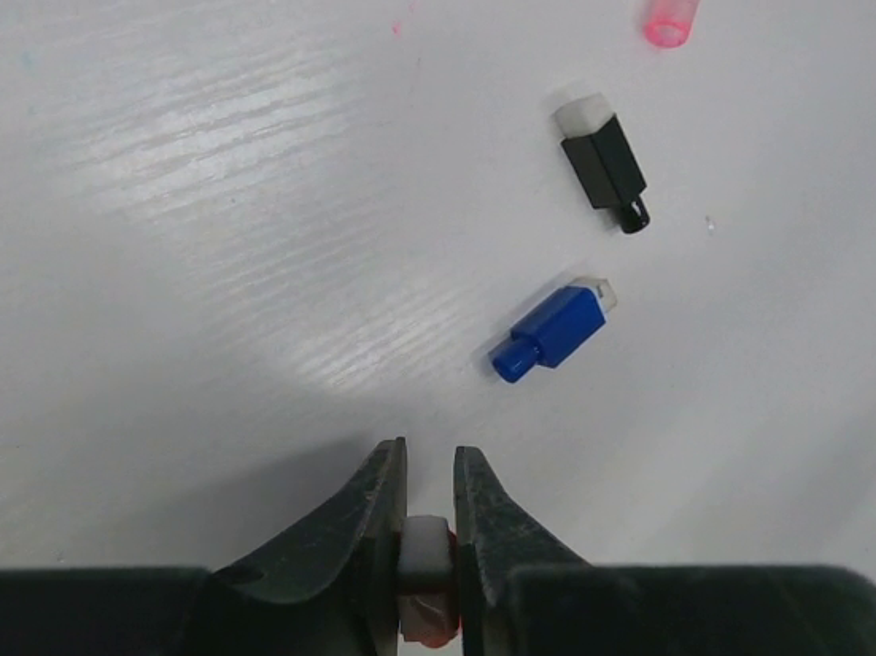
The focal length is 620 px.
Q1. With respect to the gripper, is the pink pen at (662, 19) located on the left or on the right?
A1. Right.

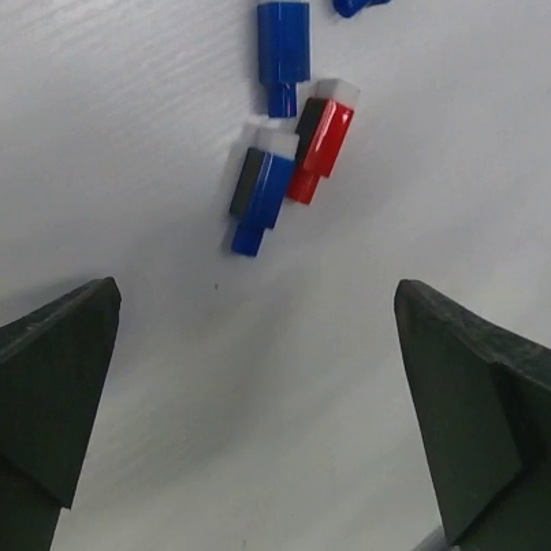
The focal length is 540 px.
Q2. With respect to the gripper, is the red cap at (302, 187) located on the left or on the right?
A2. Right.

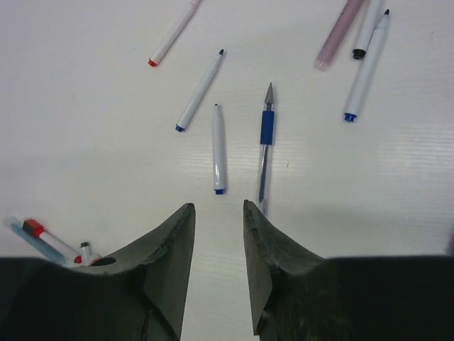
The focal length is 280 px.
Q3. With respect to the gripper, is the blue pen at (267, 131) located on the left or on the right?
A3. Right.

